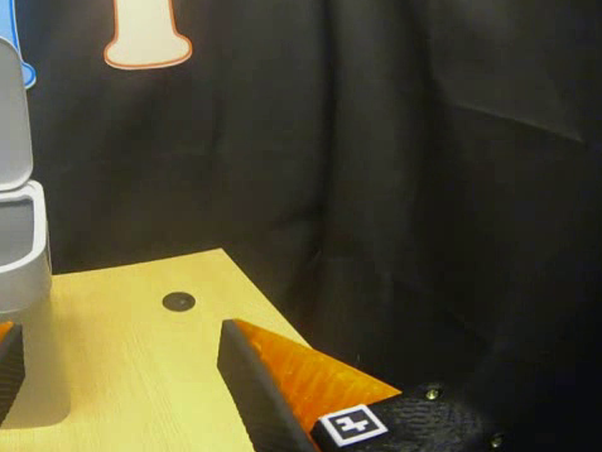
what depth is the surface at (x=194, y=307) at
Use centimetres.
66.9 centimetres

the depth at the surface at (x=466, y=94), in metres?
0.646 metres

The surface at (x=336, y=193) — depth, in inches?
34.5 inches

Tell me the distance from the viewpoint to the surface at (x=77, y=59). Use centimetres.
53.7 centimetres

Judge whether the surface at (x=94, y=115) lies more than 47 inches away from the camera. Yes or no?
no

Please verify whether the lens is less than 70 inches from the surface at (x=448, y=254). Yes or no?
yes

